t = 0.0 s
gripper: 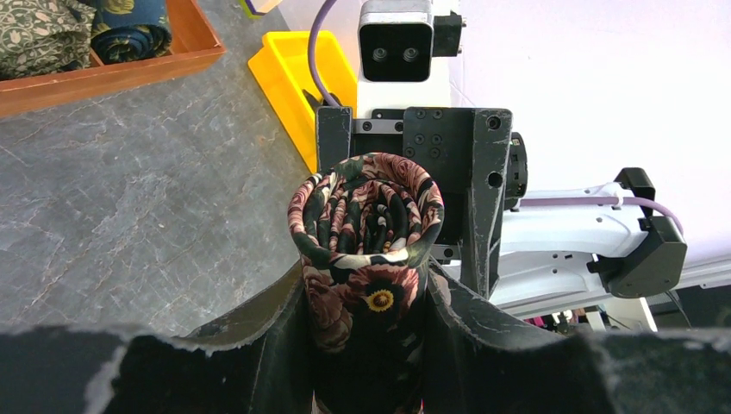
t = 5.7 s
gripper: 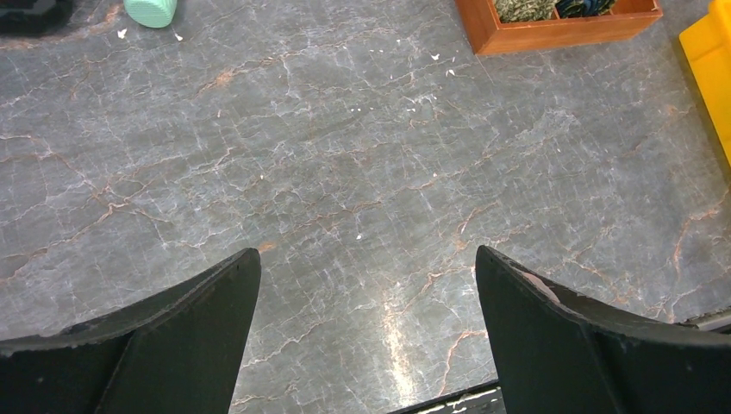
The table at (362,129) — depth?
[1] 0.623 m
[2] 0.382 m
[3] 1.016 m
[2]
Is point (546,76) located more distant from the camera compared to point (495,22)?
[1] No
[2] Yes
[2]
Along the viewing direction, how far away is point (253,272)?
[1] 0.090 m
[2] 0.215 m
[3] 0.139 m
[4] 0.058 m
[3]
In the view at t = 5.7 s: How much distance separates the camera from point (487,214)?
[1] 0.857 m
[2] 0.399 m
[2]
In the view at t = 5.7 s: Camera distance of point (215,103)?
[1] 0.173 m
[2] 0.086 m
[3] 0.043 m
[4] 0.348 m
[4]
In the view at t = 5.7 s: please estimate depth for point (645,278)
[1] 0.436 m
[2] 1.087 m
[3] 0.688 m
[1]
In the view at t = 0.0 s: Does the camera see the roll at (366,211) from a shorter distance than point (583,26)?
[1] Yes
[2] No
[1]
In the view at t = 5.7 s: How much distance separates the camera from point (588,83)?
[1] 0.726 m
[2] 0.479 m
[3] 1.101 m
[2]
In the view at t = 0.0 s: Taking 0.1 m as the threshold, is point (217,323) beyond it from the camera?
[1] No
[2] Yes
[1]
